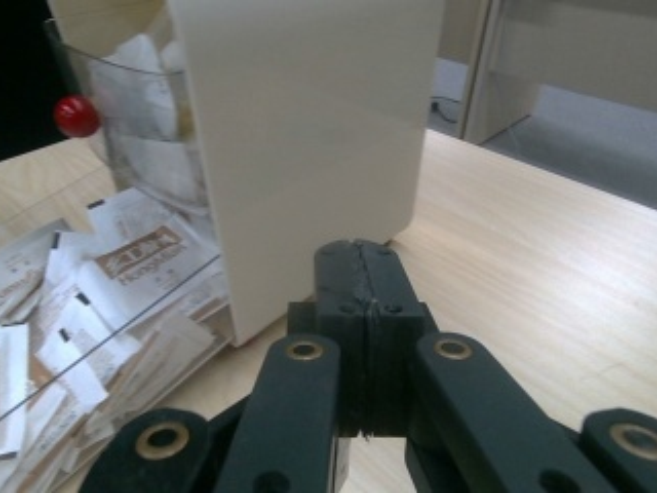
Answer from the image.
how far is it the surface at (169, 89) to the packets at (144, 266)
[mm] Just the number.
105
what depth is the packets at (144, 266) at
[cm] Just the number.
22.6
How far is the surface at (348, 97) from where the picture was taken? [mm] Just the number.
208
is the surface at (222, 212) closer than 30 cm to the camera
yes
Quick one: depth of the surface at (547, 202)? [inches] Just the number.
15.0
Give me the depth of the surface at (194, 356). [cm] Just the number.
21.9
